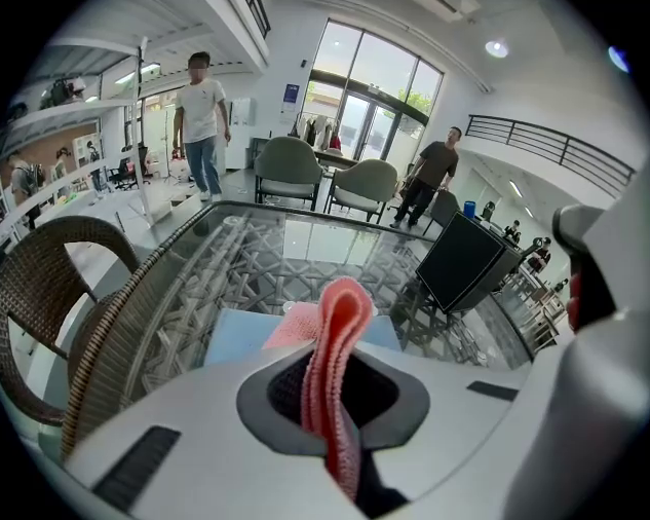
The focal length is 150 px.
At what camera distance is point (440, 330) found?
171mm

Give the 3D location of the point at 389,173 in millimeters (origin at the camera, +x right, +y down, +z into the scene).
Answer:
(432, -584, 922)

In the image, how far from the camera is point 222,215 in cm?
24.8

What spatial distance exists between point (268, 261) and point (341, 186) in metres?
1.052

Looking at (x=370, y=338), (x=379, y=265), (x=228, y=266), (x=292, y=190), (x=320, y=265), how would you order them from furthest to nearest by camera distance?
(x=292, y=190) > (x=379, y=265) > (x=320, y=265) > (x=228, y=266) > (x=370, y=338)

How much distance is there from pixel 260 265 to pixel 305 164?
2.970 ft

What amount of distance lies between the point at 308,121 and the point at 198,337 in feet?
14.583

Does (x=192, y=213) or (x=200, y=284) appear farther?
(x=192, y=213)

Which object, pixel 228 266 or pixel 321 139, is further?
pixel 321 139

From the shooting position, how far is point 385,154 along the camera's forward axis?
382.0 cm

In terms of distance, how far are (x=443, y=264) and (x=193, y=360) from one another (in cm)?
30.2

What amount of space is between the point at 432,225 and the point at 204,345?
385.1 cm

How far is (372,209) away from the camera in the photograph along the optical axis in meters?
1.285

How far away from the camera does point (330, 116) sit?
3117 mm

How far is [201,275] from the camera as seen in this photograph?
15.3 cm

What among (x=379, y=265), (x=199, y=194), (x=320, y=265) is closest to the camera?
(x=320, y=265)

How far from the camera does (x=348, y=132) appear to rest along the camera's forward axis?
348.6cm

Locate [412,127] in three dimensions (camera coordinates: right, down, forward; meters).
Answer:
(2.505, -3.829, 3.345)

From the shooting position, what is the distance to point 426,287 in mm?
216

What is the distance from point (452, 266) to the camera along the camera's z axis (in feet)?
0.575

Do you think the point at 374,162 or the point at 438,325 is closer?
the point at 438,325

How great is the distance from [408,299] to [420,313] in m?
0.027

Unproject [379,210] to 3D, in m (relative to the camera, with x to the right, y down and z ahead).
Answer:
(0.490, -0.451, 1.327)
